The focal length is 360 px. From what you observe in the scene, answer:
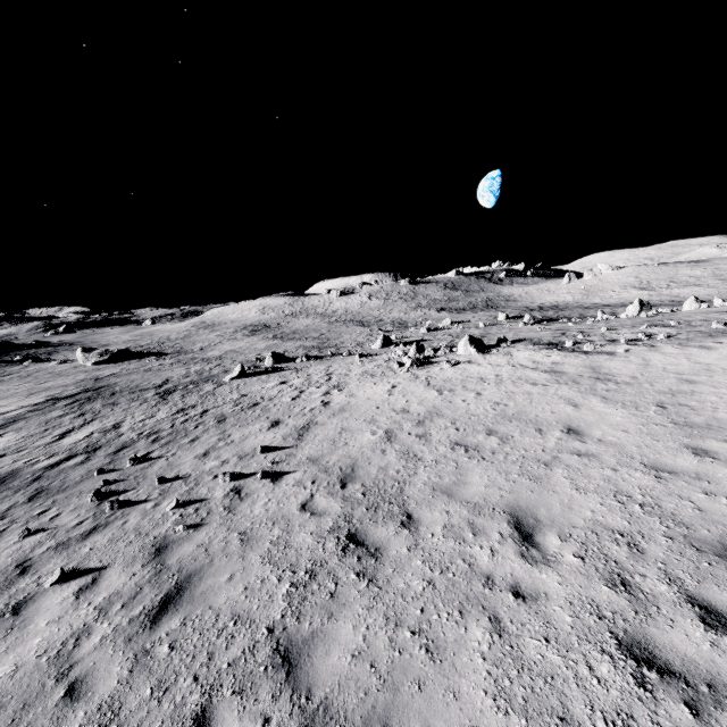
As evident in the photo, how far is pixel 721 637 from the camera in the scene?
3.90 meters

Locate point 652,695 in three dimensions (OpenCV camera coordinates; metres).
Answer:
(2.80, 3.22, 3.52)

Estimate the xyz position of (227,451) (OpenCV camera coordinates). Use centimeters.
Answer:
(-456, 296, 1221)

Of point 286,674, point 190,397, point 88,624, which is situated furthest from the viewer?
point 190,397

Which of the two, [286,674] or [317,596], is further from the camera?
[317,596]

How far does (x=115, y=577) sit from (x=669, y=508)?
9.58 m

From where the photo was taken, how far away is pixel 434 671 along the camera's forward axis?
4.10 meters

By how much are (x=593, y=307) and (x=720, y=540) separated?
57638mm

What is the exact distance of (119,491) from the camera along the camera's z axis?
10.4 m

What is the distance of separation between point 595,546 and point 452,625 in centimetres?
251

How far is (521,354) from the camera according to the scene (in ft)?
58.7

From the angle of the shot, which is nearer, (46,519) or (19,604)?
(19,604)

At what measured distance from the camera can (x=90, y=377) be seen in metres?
37.9

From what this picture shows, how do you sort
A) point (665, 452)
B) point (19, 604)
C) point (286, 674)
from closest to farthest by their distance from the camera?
point (286, 674) → point (19, 604) → point (665, 452)

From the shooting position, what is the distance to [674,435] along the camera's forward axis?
782 centimetres

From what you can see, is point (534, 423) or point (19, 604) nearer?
point (19, 604)

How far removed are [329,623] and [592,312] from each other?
51.6 m

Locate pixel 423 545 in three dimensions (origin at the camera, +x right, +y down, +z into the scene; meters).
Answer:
(1.00, 3.06, 6.11)

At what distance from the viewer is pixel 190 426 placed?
16.4m

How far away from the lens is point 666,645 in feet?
12.9

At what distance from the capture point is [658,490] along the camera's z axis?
6.30 meters

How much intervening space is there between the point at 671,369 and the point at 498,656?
11.3m

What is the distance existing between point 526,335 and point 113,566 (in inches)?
988
